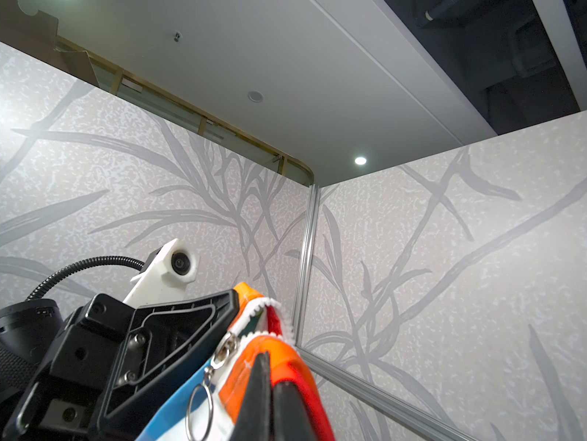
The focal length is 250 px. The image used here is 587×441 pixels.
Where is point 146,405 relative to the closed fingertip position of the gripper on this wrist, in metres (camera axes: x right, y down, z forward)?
(-0.060, 0.032, 0.019)

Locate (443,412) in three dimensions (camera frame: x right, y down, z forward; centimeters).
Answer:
(29.1, 35.2, 51.9)

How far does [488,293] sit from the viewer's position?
0.516 metres

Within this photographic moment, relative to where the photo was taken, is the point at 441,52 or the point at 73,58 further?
the point at 441,52

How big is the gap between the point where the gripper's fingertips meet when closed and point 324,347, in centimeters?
75.0

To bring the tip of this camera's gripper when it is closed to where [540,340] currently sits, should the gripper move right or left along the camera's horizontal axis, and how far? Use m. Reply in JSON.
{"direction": "right", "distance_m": 0.413}

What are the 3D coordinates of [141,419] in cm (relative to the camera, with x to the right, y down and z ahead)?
(-7.3, 8.9, 11.1)

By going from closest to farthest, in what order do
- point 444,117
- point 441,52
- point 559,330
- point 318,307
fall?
point 559,330 → point 318,307 → point 441,52 → point 444,117

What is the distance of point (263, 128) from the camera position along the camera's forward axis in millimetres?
2562

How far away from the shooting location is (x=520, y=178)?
523mm

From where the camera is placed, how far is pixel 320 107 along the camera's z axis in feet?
7.163

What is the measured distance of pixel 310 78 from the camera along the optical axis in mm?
1902

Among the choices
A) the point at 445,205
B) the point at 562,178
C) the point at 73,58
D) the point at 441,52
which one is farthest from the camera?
the point at 441,52

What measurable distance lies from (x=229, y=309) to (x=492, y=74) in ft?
9.185

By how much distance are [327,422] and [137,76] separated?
270.0cm

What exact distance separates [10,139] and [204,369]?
69.3 centimetres

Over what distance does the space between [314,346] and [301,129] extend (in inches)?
82.15

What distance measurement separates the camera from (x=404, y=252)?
66.1 cm

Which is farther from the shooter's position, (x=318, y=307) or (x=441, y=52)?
(x=441, y=52)

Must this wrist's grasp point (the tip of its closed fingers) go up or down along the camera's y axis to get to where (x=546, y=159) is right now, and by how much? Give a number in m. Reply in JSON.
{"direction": "up", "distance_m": 0.155}

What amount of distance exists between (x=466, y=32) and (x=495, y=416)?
2823 mm

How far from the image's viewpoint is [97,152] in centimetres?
55.6

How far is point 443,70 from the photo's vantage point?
5.981 feet

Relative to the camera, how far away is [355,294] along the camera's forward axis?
73.7 centimetres

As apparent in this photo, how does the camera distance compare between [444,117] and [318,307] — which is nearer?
[318,307]

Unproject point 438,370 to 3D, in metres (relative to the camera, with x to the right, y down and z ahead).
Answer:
(0.295, 0.289, 0.542)

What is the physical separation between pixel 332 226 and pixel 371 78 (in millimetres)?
1452
